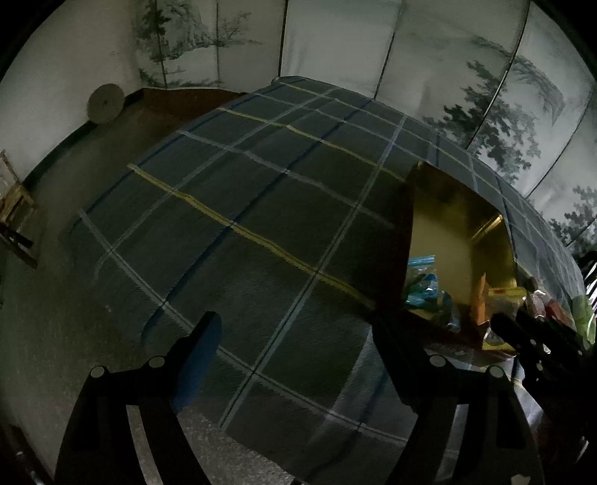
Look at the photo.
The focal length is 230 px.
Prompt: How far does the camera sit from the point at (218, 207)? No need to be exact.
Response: The depth is 25 cm.

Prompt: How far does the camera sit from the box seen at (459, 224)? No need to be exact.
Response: The depth is 29 cm.

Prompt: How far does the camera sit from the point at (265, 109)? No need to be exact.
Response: The depth is 40 cm.

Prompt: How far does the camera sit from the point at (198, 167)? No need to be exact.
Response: The depth is 29 cm.

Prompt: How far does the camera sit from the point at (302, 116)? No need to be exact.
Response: The depth is 39 cm.

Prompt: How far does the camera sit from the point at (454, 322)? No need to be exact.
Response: The depth is 19 cm.

